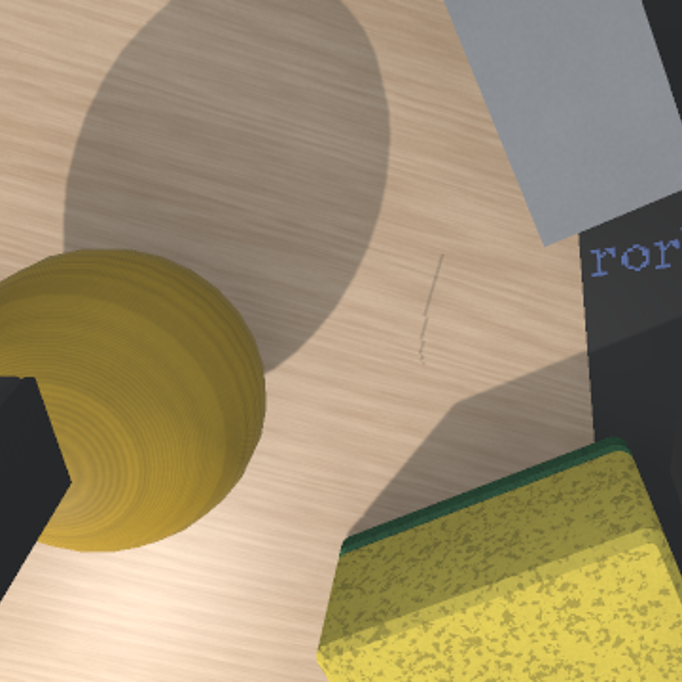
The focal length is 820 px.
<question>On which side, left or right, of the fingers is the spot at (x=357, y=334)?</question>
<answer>Left.</answer>
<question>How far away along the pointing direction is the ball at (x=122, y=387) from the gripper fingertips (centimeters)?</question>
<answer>3.2 centimeters.</answer>
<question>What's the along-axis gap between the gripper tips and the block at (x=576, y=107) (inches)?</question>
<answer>2.1 inches.</answer>
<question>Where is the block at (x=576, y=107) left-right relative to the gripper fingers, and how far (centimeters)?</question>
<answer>Right 3.0 centimeters.</answer>
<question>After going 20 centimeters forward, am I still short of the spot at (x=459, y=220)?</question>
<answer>No.</answer>
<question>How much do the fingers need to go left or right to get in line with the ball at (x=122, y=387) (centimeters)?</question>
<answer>Left 4.3 centimeters.</answer>
